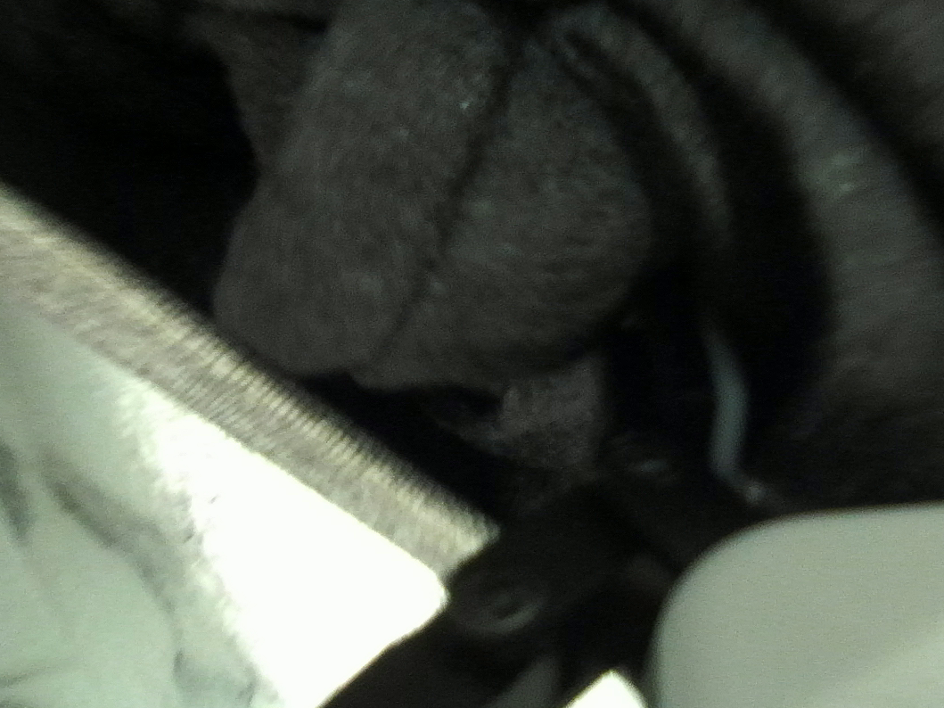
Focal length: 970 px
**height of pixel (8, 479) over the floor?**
0.0 cm.

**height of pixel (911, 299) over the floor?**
14.7 cm.

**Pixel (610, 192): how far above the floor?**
13.7 cm.

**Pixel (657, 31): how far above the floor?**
13.5 cm.

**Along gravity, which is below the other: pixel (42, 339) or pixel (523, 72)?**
Pixel (42, 339).

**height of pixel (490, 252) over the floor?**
13.4 cm.

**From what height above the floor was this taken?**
26.7 cm.

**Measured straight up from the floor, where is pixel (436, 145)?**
12.9 cm.

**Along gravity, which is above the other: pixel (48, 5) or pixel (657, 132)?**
Pixel (657, 132).

